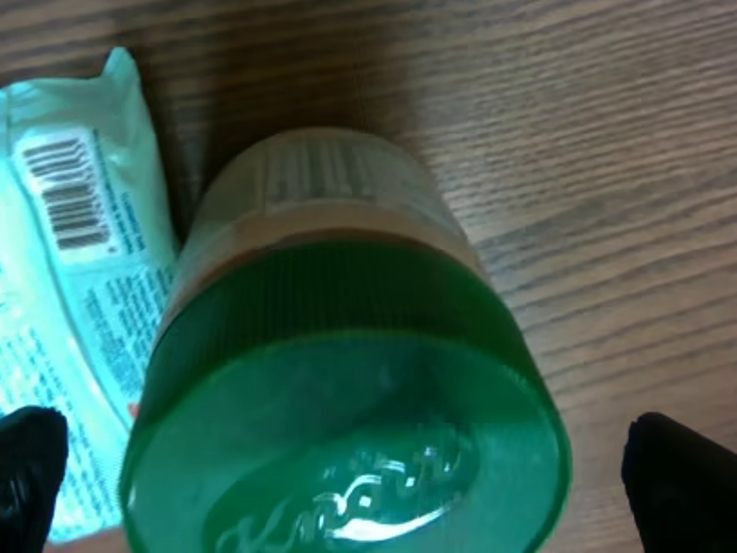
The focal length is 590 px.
**Question:** Would a gripper nudging the barcode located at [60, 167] straight to the image's closest side edge push it left or right?
**Answer:** left

**Question:** Sorting detections by x descending, would the barcode come before or after an object sitting exactly at the image centre?
**Answer:** after

